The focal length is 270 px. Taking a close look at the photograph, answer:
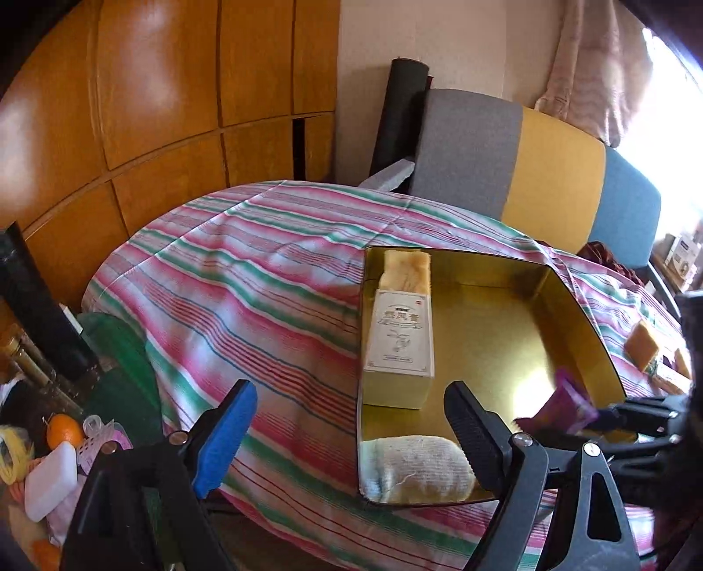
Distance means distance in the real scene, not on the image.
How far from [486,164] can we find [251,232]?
2.812ft

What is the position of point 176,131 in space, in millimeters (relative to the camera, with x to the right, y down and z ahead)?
(-462, -468, 493)

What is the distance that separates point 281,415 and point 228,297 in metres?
0.16

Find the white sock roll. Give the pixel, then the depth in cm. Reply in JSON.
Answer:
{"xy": [418, 460], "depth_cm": 14.0}

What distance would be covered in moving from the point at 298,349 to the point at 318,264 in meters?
0.15

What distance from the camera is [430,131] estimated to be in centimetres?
83.8

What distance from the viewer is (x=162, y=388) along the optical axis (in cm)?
21.0

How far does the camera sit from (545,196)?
733 millimetres

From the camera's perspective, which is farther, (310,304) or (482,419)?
(310,304)

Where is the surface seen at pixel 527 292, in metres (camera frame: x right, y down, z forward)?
(0.262, -0.022, 0.335)

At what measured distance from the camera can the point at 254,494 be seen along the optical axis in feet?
0.53

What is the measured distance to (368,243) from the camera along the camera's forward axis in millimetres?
415

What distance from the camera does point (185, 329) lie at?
0.854 ft

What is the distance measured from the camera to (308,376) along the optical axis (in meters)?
0.24

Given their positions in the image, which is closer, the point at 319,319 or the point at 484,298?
the point at 319,319

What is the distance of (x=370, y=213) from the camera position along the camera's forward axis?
50.2 cm

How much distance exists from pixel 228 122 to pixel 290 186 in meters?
0.36

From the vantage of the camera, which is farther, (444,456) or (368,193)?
(368,193)
